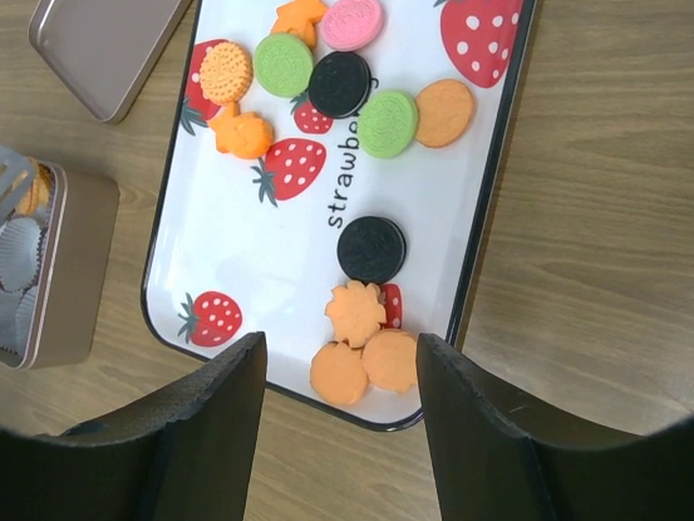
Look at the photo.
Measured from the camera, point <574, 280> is twenty-eight centimetres away.
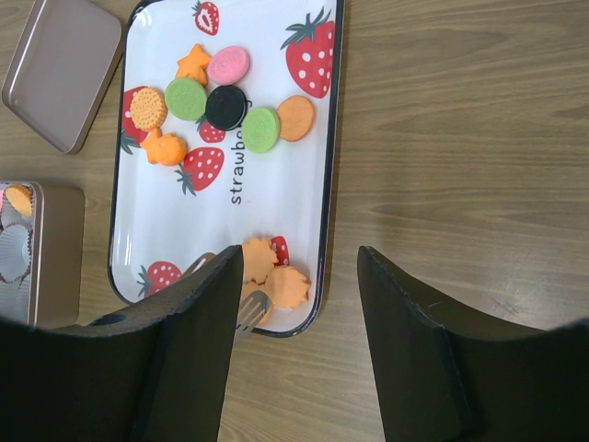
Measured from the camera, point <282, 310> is thirty-four centimetres away.
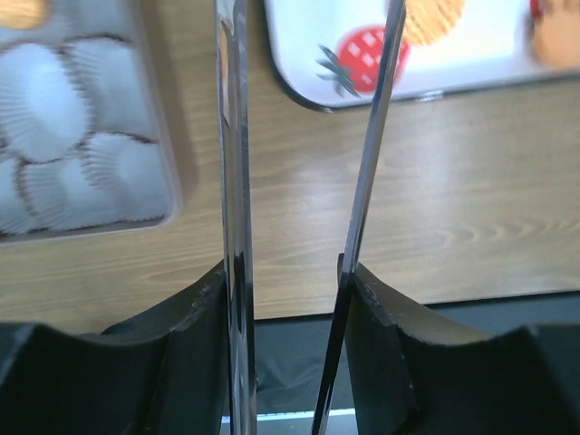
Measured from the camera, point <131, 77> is twenty-five centimetres away.
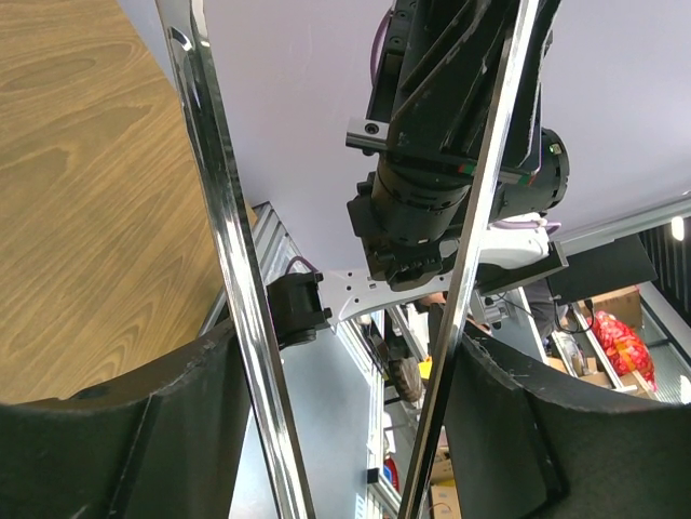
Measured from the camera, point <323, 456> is seventy-two centimetres away.
